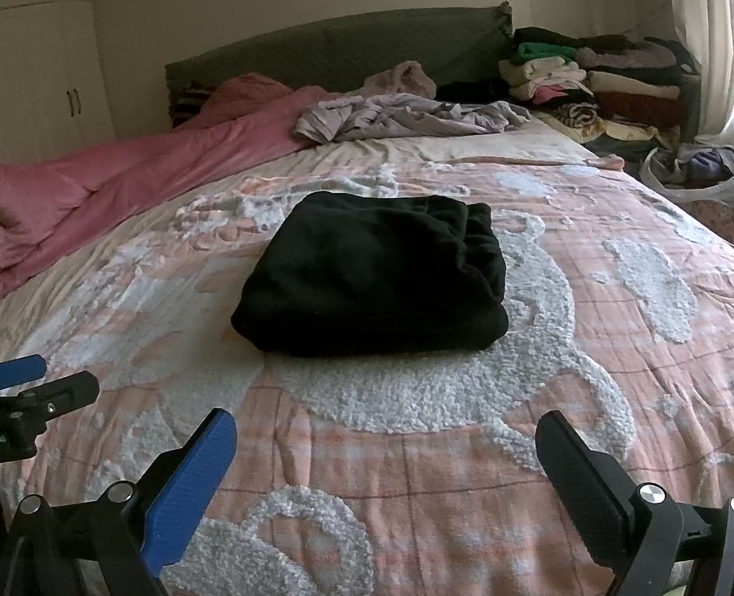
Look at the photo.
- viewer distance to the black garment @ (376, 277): 25.7cm
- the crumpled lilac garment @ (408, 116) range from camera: 100.2cm
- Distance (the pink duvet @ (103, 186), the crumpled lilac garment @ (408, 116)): 91.7cm
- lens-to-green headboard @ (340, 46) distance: 174.1cm
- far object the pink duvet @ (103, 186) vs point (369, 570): The pink duvet @ (103, 186)
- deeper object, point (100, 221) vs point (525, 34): Point (525, 34)
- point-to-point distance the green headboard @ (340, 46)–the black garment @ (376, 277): 204.5cm
